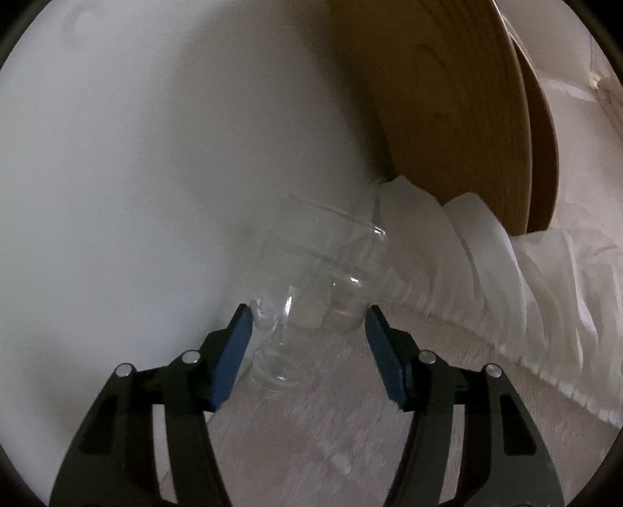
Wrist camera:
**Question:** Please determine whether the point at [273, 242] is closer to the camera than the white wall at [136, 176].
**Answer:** no

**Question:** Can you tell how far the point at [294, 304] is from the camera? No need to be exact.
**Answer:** About 14 centimeters.

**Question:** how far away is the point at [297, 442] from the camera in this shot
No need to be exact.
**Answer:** It's about 13 centimeters away.

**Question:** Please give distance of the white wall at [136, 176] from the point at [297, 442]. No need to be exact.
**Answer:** It's about 18 centimeters.

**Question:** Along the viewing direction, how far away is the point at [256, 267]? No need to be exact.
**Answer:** Close to 13 centimeters.

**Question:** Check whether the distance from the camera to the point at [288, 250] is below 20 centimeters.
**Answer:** yes

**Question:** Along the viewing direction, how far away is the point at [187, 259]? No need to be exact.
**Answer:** The depth is 10 centimeters.

